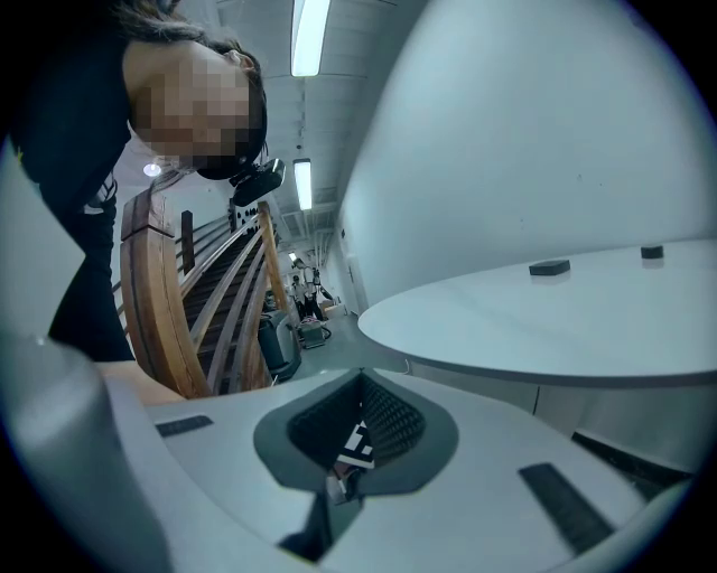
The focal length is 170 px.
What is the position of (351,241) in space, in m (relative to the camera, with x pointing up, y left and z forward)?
(0.730, 0.217, 2.764)

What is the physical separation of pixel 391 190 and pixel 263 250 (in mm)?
1719

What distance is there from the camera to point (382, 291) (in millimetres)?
2003

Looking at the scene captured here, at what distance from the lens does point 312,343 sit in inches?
99.19

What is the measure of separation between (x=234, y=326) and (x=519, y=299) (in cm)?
124.1

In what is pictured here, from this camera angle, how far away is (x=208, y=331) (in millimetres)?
1160

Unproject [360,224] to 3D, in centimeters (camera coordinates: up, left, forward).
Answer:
(79.8, 5.4, 215.6)

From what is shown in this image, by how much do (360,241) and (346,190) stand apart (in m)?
0.82

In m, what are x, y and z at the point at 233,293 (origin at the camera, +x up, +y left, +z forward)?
(-0.099, 1.469, 1.632)

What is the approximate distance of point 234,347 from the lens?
1.02 meters

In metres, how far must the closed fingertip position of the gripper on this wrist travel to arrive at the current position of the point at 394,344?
0.08

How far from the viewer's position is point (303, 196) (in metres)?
2.35

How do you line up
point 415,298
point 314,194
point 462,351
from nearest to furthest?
point 462,351, point 415,298, point 314,194

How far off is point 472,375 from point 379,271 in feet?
6.15

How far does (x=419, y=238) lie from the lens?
3.597 feet

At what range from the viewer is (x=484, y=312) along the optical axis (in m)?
0.18

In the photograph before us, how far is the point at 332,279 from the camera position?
4649mm

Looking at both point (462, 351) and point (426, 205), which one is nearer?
point (462, 351)

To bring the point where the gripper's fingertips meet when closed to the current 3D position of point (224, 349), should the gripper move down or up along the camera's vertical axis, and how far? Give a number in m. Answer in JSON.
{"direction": "down", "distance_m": 0.290}

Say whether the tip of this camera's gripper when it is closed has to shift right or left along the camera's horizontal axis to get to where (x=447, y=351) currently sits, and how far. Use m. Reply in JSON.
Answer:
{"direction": "right", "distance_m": 0.076}

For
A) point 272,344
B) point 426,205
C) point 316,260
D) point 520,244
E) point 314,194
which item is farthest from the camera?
point 316,260

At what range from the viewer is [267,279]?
7.111ft

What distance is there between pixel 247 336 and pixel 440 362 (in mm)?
1502

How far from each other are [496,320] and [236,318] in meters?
1.25

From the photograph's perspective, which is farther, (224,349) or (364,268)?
(364,268)

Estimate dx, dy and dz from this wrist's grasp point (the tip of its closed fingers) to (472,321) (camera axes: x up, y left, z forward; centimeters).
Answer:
(1.1, -12.9, 6.5)

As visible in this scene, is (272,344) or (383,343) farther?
(272,344)
